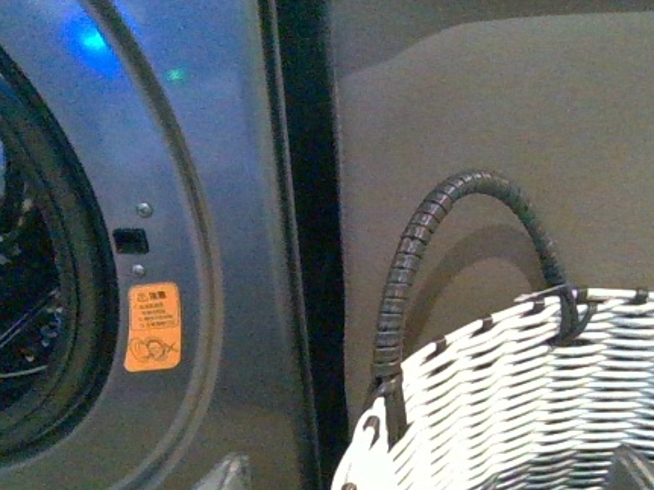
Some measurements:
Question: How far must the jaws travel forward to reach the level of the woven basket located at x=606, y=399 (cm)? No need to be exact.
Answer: Approximately 23 centimeters.

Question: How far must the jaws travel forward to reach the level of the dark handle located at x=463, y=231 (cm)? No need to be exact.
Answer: Approximately 25 centimeters.

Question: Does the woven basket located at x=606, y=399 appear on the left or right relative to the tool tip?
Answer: The woven basket located at x=606, y=399? right.

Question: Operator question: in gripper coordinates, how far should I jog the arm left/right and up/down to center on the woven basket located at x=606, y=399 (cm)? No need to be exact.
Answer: It's 14 centimeters right and 16 centimeters down in the gripper's frame.

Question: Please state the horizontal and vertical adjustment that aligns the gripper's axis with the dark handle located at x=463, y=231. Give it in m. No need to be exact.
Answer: In the gripper frame, pointing the fingers straight at the dark handle located at x=463, y=231 calls for a shift of 0.05 meters right and 0.06 meters down.

